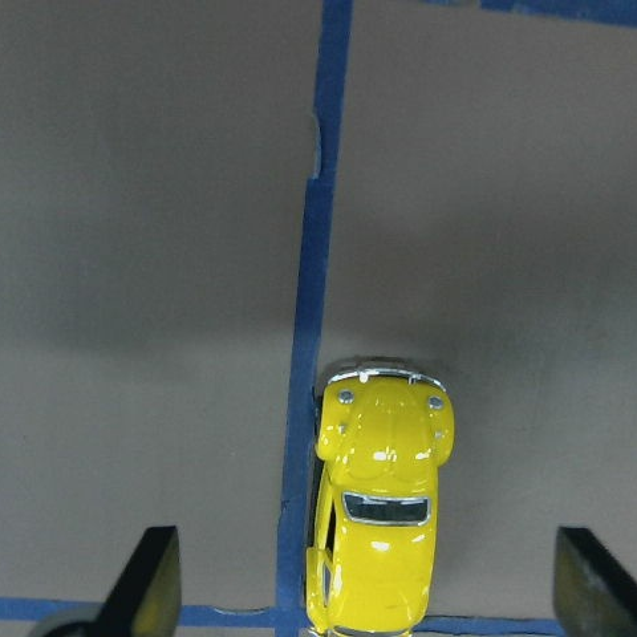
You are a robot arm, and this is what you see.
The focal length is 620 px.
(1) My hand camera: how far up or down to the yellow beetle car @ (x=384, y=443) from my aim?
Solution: up 1 cm
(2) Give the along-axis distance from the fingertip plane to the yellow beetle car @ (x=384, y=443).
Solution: 5 cm
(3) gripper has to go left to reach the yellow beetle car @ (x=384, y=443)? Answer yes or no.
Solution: no
